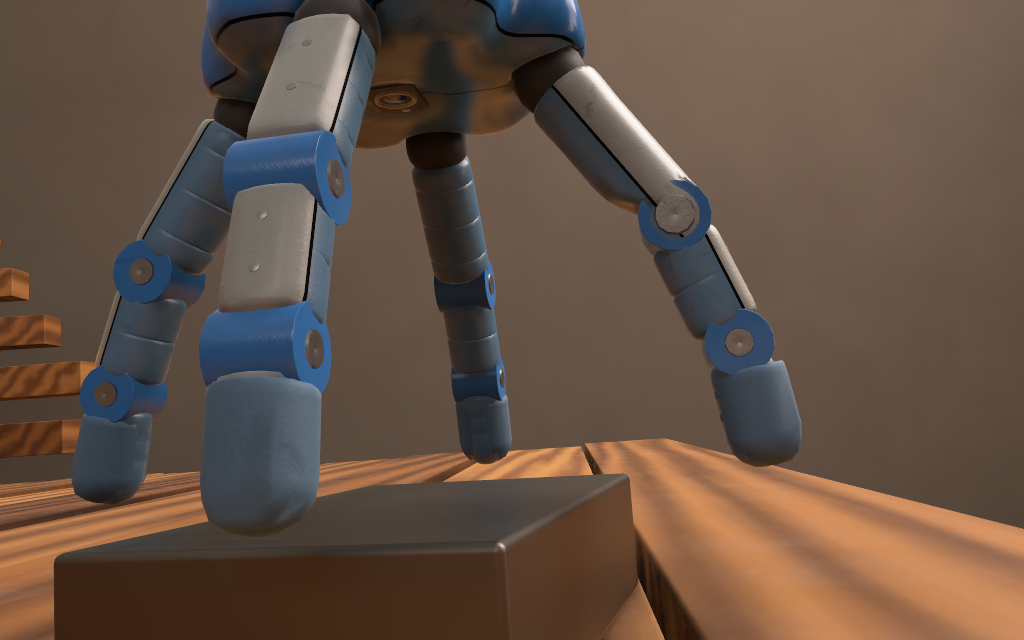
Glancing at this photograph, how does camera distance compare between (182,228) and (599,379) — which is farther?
(599,379)

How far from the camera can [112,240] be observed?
8.362 ft

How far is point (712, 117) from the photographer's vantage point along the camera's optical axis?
247.7cm

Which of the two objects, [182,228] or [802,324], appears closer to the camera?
[182,228]

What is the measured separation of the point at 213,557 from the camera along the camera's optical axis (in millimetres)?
155

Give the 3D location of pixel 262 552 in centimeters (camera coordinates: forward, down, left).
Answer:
(15.3, 4.1, 4.4)

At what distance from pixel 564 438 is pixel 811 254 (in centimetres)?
85.5

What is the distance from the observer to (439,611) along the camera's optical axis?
142 millimetres

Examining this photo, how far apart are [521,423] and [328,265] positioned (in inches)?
89.92

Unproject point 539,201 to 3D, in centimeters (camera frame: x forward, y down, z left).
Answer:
(248.2, -33.8, -7.8)

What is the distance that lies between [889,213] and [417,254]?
4.345ft

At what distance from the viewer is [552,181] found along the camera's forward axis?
8.156ft

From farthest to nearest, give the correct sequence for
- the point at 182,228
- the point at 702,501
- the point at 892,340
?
1. the point at 892,340
2. the point at 702,501
3. the point at 182,228

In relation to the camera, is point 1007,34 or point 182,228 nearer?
point 182,228

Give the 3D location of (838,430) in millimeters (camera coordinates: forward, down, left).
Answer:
(2363, 300, -886)

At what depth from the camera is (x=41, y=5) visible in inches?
104.03

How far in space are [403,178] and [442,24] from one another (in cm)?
236.5

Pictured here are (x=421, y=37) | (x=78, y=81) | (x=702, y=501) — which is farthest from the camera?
(x=78, y=81)

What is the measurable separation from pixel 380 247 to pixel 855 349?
135.3 centimetres

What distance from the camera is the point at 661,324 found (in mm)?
2423

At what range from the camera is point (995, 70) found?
2441 mm

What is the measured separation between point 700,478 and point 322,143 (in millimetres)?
484

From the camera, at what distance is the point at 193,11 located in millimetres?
2609
